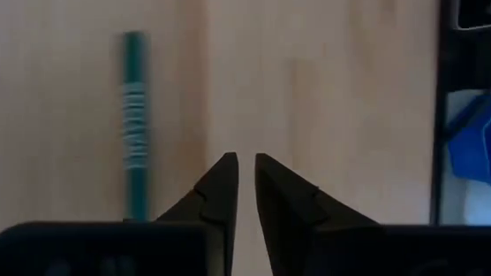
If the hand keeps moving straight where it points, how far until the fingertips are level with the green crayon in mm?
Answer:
13 millimeters
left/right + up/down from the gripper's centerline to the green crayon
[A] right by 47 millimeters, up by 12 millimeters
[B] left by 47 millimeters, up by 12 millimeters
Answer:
B
